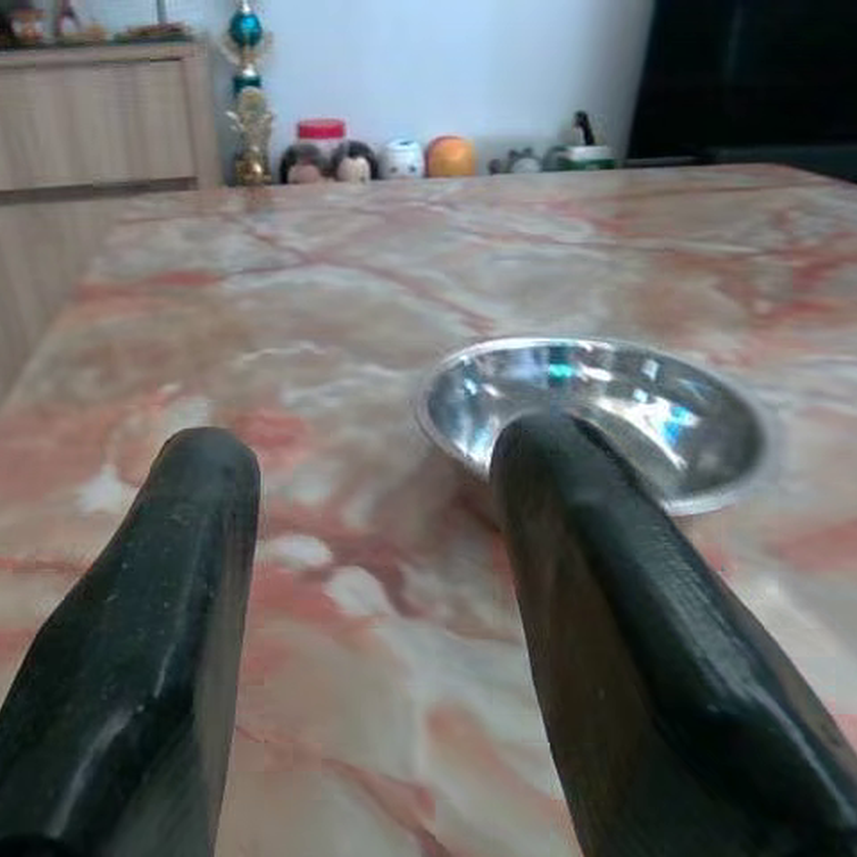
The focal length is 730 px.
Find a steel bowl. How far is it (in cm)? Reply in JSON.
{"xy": [688, 427], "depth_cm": 32.2}
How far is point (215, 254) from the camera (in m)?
0.679
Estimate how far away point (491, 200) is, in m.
0.824
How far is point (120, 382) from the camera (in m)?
0.449
